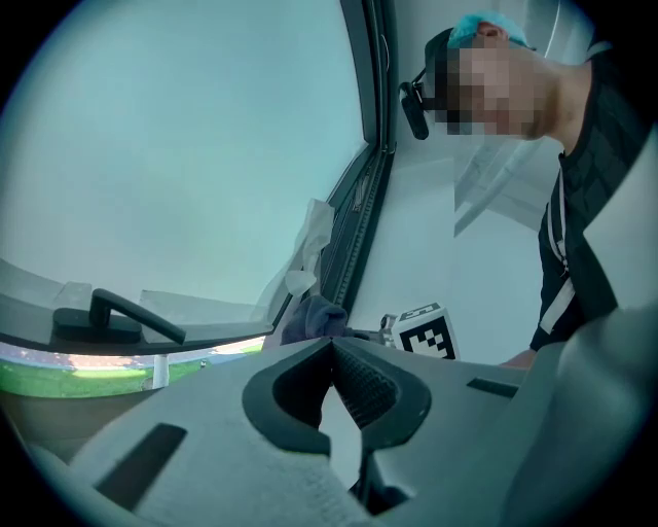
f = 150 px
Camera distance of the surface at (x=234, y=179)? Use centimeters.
Around 21.2 centimeters.
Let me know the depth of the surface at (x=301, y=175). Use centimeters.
Its depth is about 35.1 centimeters.
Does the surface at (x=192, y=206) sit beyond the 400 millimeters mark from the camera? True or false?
False
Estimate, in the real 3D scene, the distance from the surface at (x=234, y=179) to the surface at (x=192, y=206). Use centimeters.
The distance is about 8.0 centimeters.
